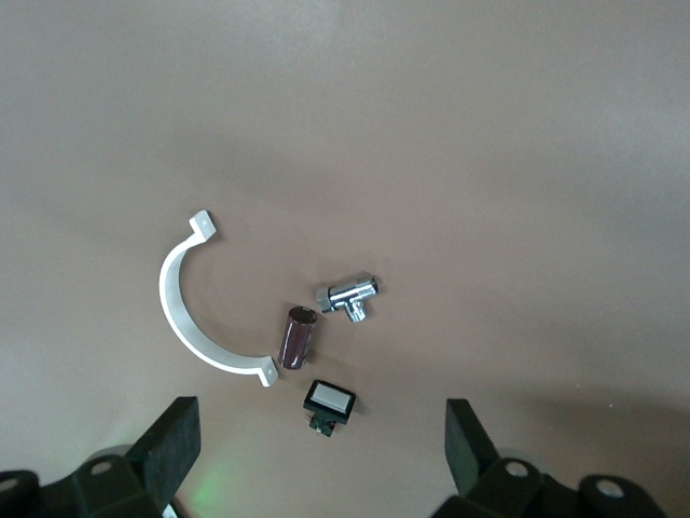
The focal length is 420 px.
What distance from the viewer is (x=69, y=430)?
61.2cm

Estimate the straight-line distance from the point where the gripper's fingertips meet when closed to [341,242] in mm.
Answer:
247

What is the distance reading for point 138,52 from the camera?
0.378m

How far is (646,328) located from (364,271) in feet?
0.821

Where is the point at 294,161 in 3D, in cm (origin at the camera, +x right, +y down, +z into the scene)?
(-4.9, -9.3, 37.9)

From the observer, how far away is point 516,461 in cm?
10.9

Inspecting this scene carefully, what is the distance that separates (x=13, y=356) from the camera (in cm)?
58.1

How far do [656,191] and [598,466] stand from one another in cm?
28.0

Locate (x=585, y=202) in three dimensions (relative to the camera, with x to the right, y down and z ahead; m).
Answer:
(0.190, -0.049, 0.333)

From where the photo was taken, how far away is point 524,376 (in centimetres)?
40.2

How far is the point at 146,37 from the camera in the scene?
1.217ft

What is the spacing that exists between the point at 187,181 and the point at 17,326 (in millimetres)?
358

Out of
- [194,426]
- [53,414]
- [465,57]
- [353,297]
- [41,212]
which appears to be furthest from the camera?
[53,414]

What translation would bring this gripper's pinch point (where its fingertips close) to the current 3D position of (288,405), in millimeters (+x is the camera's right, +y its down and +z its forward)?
(-60, 104, 326)

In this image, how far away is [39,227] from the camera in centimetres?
48.4

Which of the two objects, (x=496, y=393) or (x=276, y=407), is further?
(x=276, y=407)

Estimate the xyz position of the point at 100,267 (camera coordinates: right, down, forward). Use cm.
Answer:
(-28.8, 0.4, 48.3)

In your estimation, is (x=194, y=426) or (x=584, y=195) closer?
(x=194, y=426)

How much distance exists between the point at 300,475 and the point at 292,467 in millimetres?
14

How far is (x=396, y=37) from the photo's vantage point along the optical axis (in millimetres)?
323

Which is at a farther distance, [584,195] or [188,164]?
[188,164]

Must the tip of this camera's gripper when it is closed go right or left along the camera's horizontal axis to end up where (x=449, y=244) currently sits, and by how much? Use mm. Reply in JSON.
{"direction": "right", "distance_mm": 100}

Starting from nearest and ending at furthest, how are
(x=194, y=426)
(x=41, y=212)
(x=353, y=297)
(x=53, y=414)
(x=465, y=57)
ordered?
1. (x=194, y=426)
2. (x=465, y=57)
3. (x=353, y=297)
4. (x=41, y=212)
5. (x=53, y=414)

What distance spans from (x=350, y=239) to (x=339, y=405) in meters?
0.179

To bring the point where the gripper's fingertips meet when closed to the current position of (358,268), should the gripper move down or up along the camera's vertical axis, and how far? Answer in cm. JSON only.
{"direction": "up", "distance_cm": 5.8}

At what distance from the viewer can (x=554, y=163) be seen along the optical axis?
0.328 m

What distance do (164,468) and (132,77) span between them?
1.260 feet
